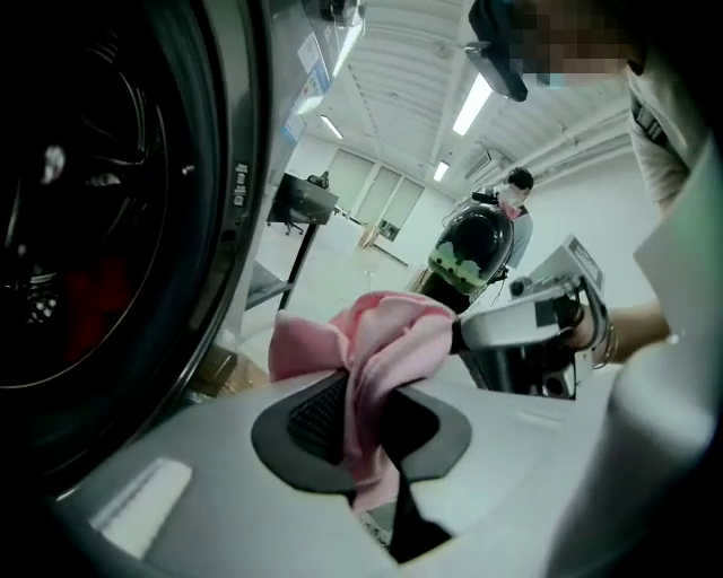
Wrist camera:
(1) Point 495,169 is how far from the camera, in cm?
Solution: 207.6 cm
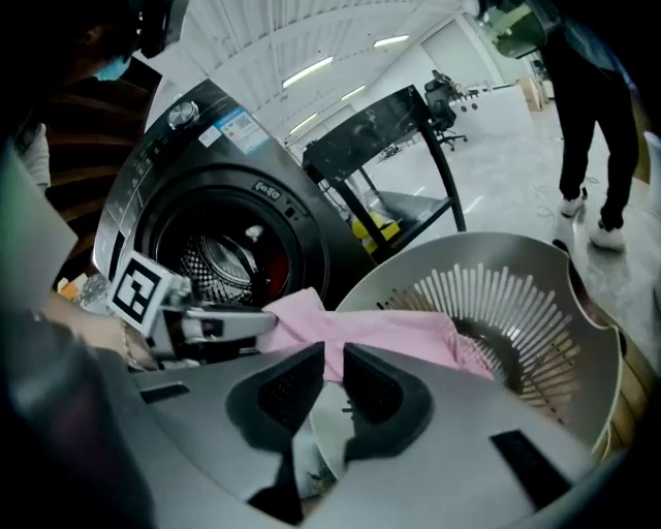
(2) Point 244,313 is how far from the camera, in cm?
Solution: 15.0 cm
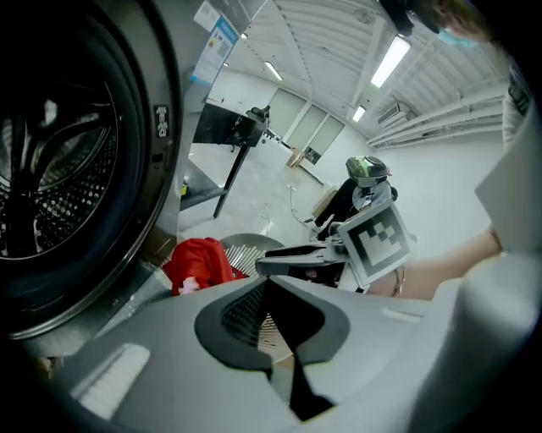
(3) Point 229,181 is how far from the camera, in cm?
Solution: 87.4 cm
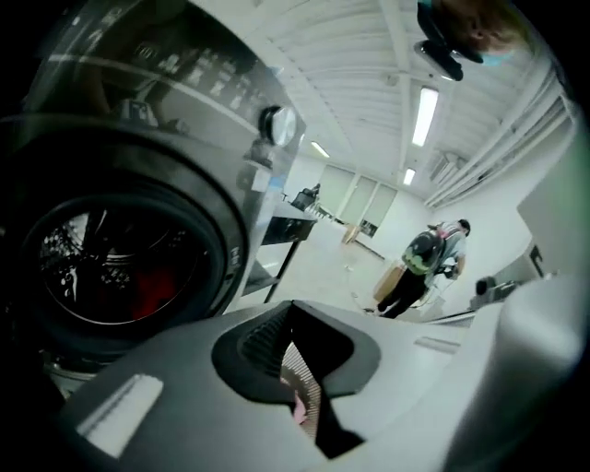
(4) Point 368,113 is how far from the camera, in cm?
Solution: 199.4 cm
